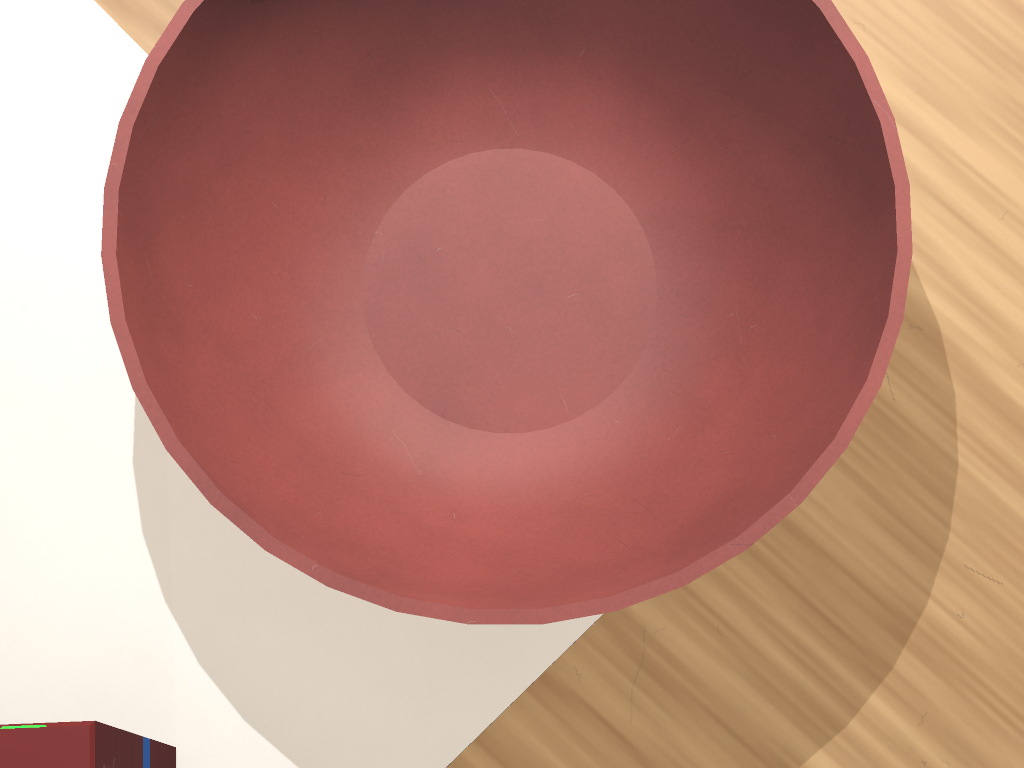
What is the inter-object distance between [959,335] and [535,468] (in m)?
0.100

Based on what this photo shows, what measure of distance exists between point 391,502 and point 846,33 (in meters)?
0.136

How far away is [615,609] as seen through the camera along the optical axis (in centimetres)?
41.0

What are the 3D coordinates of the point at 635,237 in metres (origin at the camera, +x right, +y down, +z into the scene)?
(0.028, -0.033, 0.481)

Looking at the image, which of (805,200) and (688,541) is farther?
(805,200)

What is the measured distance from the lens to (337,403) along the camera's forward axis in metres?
0.469

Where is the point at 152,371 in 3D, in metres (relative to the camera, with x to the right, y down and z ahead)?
(-0.071, -0.002, 0.426)

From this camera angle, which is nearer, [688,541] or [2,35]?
[688,541]

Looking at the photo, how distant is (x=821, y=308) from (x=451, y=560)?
0.307 feet

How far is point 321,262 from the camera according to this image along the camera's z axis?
1.570 feet

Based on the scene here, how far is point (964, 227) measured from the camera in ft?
1.595

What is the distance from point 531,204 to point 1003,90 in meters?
0.112

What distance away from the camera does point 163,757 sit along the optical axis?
0.444 m

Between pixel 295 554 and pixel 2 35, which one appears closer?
pixel 295 554

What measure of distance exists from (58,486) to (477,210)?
11.2 cm

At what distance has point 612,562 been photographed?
435mm

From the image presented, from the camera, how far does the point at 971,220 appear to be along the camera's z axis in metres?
0.486

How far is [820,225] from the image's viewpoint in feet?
1.490

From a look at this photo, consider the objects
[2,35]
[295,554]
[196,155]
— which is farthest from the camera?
[2,35]

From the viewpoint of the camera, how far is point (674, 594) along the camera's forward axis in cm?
46.9

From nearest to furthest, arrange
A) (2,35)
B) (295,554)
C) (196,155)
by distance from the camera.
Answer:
(295,554)
(196,155)
(2,35)

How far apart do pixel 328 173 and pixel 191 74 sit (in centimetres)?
4.5

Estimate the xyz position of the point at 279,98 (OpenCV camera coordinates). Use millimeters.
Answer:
(-51, -62, 468)
